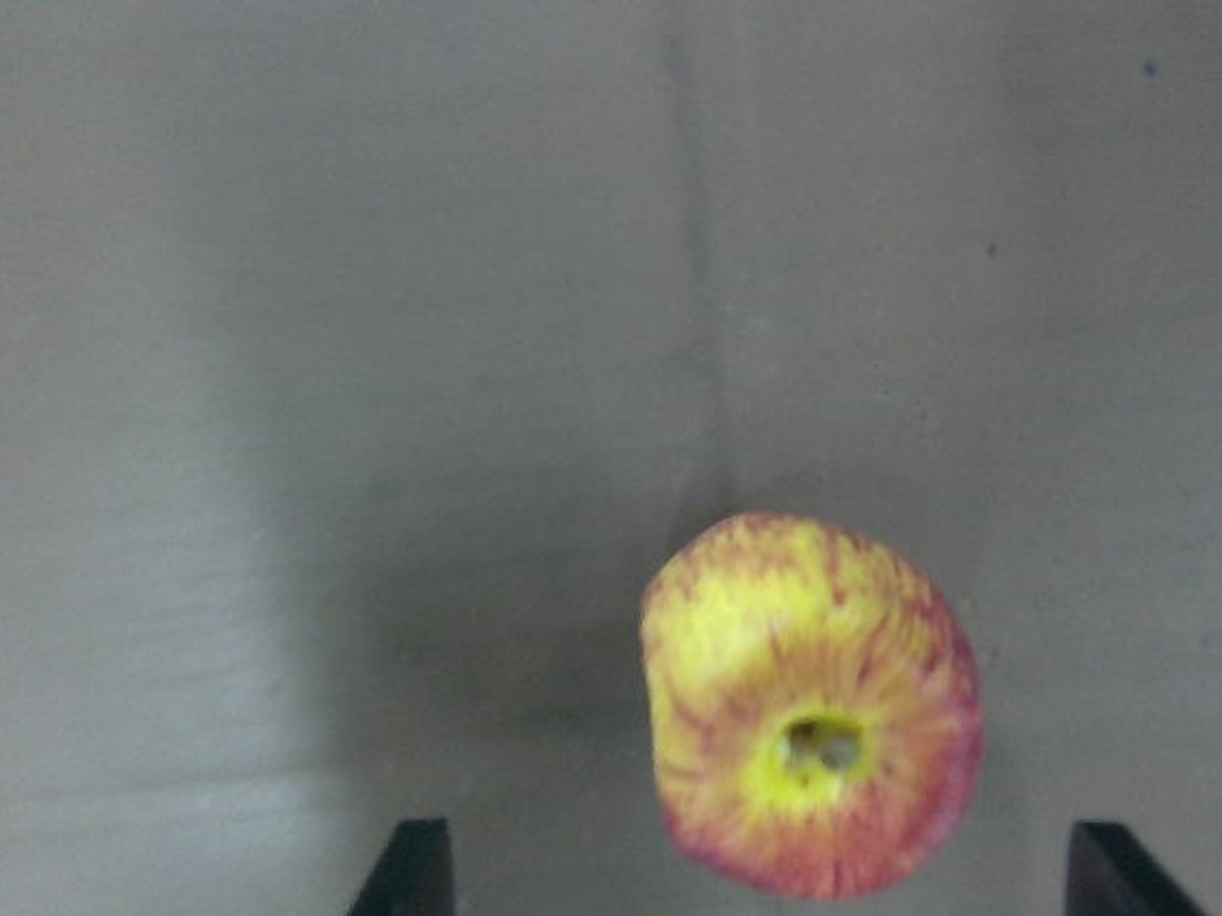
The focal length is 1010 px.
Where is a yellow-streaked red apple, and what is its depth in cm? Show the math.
Position in the image: (810, 671)
Edges: (798, 518), (829, 896)
Apparent size = sqrt((829 - 798)^2 + (896 - 518)^2) = 379 px
Actual size ≈ 6.6 cm
Depth = focal length * actual size / apparent size = 1010 * 6.6 / 379 = 17.6 cm
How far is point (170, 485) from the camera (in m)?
0.223
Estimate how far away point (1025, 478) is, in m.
0.223
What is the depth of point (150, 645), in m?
0.230
